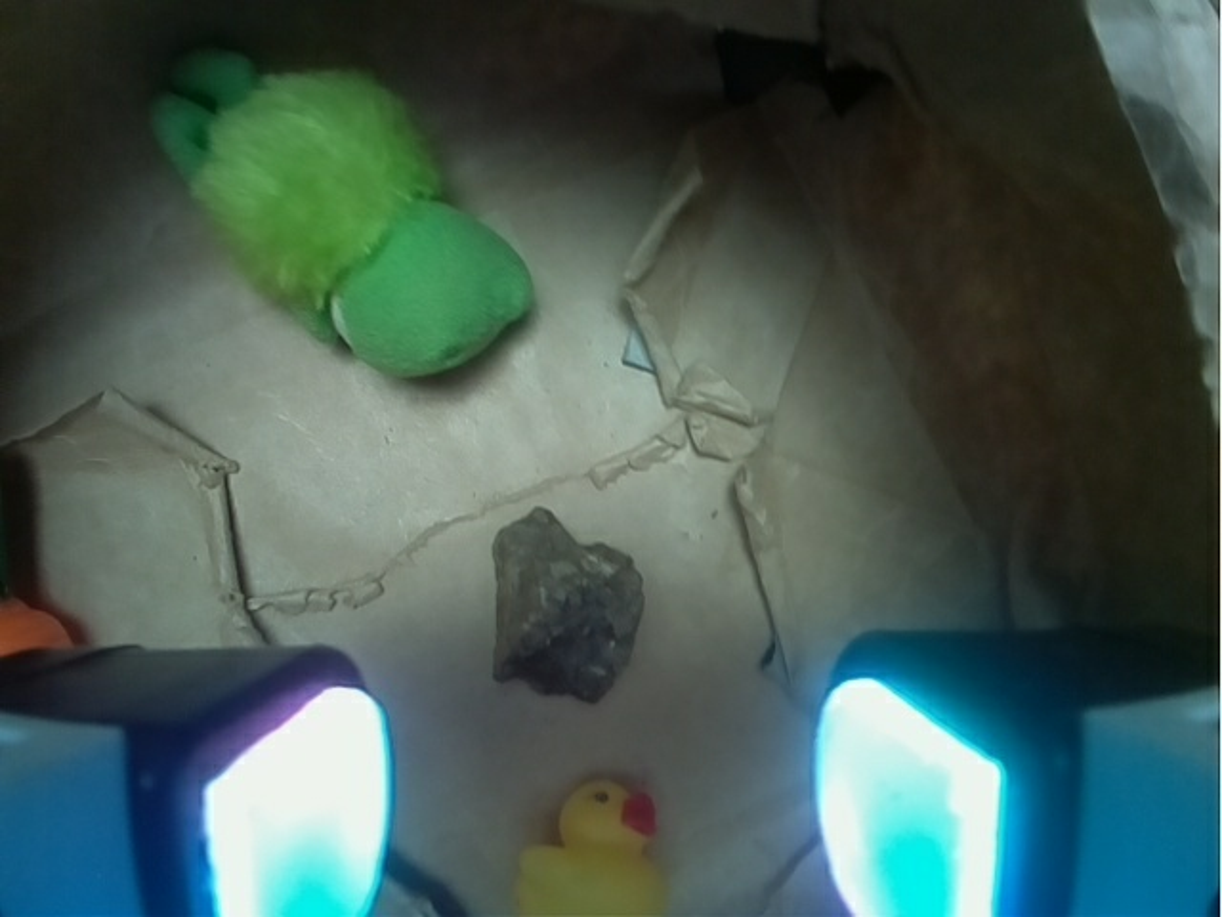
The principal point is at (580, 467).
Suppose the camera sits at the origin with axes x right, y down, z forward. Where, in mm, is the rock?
(-2, 25, 120)

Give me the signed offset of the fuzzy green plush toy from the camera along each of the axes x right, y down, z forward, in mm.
(-45, -50, 103)

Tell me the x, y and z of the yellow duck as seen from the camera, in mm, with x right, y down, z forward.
(4, 81, 122)

